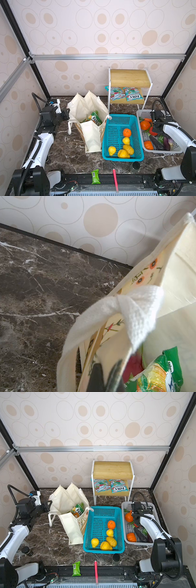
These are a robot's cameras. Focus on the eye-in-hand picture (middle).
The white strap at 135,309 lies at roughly 0.080 m from the camera.
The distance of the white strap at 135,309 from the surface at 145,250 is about 0.541 m.
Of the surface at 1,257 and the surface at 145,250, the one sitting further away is the surface at 145,250.
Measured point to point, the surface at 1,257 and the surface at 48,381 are 0.272 m apart.
